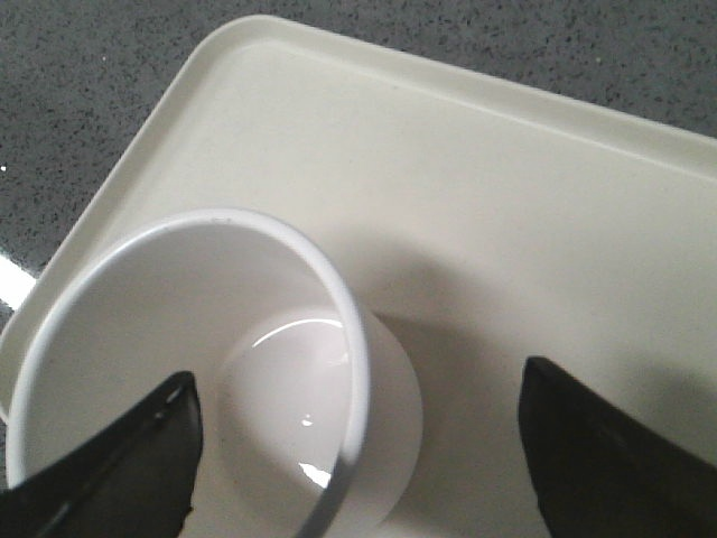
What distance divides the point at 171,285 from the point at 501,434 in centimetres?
11.4

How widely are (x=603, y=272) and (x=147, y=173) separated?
0.21 meters

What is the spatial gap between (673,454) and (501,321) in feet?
0.38

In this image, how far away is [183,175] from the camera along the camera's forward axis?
26.5 cm

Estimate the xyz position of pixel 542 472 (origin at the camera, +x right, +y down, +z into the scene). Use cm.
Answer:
(3.4, 4.1, 10.6)

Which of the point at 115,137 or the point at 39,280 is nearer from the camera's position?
the point at 39,280

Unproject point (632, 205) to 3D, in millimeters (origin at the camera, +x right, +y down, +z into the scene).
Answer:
(94, -18, 192)

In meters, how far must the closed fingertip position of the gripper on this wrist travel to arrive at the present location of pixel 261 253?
0.06

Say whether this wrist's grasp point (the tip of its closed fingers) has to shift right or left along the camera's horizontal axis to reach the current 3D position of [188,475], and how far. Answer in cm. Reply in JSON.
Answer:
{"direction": "left", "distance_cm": 3.4}

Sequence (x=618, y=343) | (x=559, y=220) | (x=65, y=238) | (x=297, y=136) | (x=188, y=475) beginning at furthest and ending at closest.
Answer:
(x=65, y=238), (x=297, y=136), (x=559, y=220), (x=618, y=343), (x=188, y=475)

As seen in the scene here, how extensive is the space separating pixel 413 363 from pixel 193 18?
0.760ft

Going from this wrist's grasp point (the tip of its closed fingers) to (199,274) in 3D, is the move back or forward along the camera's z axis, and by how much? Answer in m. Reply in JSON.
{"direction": "forward", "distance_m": 0.048}

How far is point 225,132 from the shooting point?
266mm

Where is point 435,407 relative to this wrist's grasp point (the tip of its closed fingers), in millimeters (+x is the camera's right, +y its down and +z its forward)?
(24, 20, 72)

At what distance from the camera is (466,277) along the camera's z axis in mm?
202

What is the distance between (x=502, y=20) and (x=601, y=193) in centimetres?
9.3

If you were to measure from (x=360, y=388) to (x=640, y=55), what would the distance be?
0.18 m

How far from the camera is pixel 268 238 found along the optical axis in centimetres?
13.7

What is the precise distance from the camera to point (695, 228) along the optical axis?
0.18m

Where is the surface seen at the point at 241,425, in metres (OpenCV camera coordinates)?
(-0.046, 0.063, 0.208)

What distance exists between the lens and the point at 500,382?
18.5cm

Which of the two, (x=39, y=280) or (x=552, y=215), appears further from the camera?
(x=39, y=280)

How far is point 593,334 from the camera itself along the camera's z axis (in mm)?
182

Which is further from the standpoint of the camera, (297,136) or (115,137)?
(115,137)

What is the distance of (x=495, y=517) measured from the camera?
0.17m

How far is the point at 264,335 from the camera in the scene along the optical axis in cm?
21.8

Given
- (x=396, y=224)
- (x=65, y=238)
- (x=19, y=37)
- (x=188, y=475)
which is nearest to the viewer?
(x=188, y=475)
